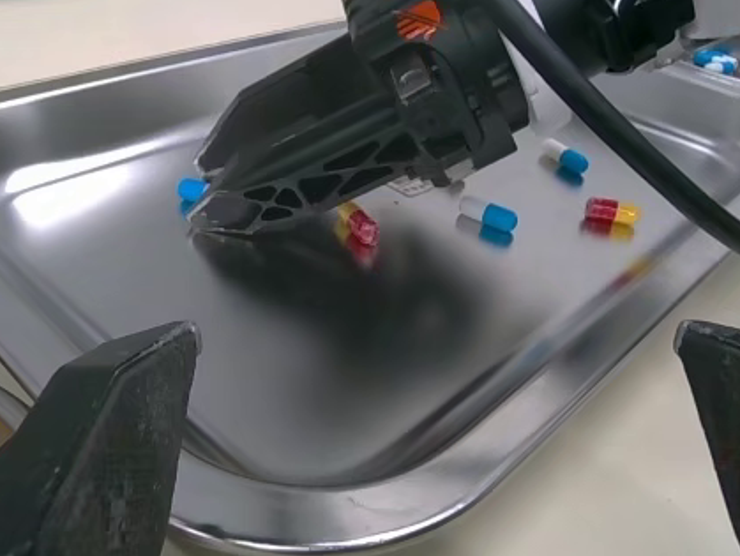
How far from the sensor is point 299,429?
150 millimetres

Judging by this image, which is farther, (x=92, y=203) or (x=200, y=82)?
(x=200, y=82)

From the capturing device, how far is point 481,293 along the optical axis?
0.199 meters

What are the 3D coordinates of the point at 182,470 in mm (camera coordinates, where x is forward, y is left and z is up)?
(111, 30, -31)

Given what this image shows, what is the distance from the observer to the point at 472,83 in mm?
162

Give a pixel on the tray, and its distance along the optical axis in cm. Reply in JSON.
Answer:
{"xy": [521, 304], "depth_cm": 19.6}

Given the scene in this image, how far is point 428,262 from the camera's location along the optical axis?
21.1cm

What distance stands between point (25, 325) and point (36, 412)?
75mm

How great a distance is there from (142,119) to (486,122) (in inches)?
5.65

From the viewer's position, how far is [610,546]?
13.0cm

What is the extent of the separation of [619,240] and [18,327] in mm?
181

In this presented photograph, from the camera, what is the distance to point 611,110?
0.403 feet

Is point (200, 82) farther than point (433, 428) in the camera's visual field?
Yes

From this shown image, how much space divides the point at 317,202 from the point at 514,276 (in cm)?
6.3

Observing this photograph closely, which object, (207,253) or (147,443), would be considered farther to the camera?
(207,253)

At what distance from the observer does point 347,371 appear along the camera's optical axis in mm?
168

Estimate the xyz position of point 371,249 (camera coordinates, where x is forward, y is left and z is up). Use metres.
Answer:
(0.214, -0.001, 0.009)

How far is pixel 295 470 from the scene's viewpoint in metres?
0.141
